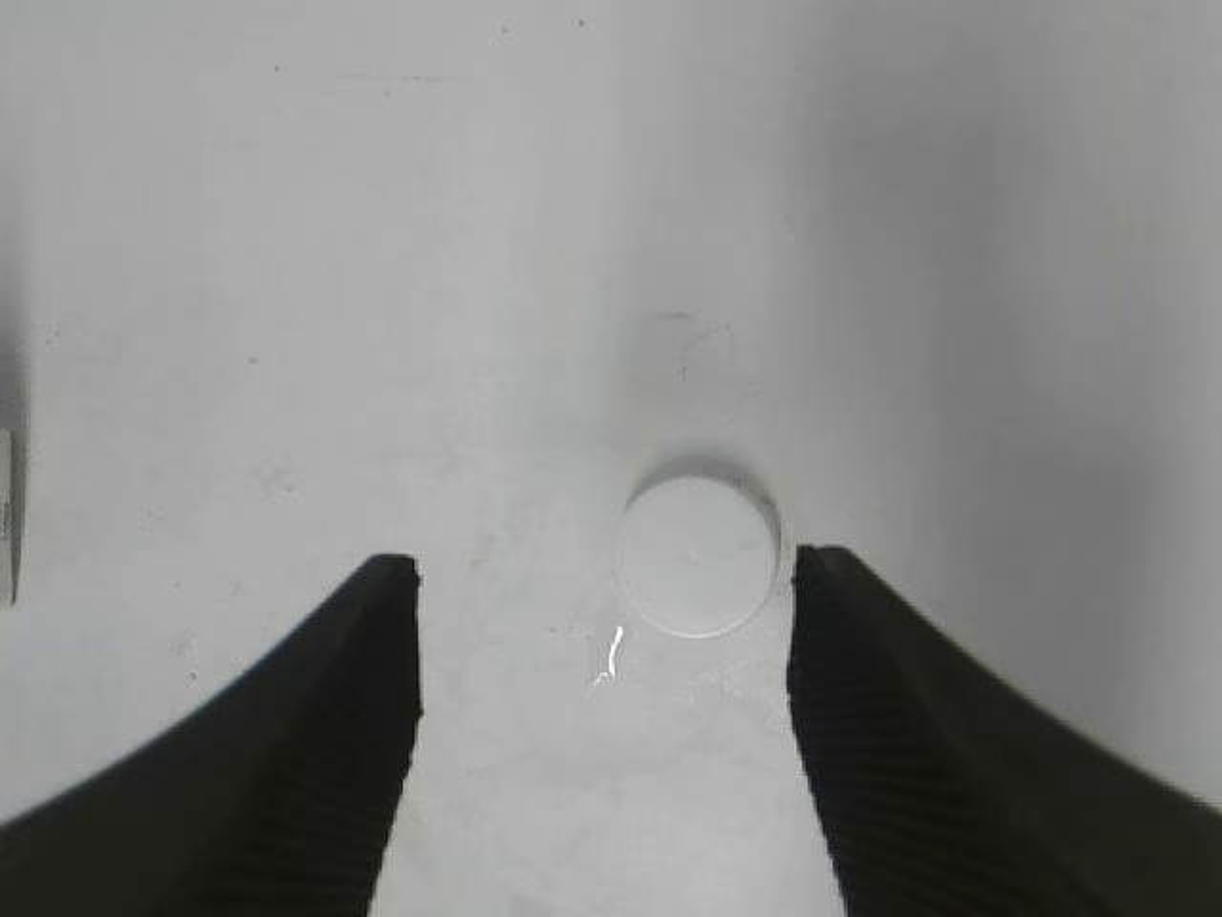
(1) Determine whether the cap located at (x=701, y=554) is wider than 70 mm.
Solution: Nope
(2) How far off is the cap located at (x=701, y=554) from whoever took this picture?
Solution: 22.3 cm
